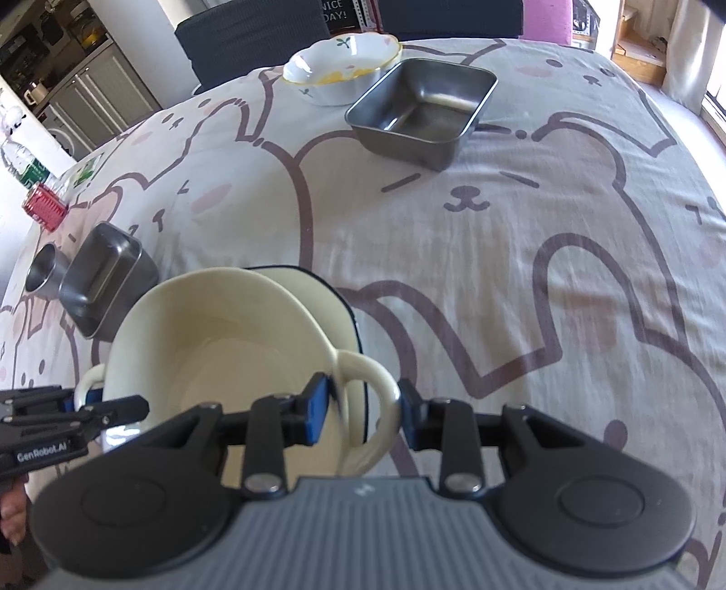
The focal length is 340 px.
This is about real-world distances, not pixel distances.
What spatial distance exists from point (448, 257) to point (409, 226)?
41 mm

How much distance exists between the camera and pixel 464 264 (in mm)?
228

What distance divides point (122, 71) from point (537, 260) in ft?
8.60

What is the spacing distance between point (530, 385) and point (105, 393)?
0.931 feet

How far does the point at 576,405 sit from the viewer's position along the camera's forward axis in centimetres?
17.5

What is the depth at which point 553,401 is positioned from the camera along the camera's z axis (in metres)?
0.18

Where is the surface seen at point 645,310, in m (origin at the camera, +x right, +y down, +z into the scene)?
(0.207, 0.002, 0.183)

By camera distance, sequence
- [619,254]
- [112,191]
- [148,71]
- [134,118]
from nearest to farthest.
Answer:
[619,254]
[112,191]
[148,71]
[134,118]

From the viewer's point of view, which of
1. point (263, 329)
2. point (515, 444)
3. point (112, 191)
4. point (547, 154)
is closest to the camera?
point (515, 444)

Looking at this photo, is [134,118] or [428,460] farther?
[134,118]

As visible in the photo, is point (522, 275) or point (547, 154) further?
point (547, 154)

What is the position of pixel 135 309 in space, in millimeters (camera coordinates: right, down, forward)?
(-142, 1, 177)

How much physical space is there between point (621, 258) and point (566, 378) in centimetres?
11.0

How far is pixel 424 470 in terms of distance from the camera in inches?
7.18

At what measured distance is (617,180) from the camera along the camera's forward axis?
22.7cm

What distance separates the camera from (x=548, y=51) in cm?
32.6

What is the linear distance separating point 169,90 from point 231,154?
2.16 meters

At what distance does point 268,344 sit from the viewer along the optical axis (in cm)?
18.4

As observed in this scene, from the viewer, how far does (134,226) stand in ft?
1.11

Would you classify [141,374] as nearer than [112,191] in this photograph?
Yes

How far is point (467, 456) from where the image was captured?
0.215 ft

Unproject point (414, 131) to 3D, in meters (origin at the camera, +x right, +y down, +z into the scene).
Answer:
(0.050, -0.171, 0.294)

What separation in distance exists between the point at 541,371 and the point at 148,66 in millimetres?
2509
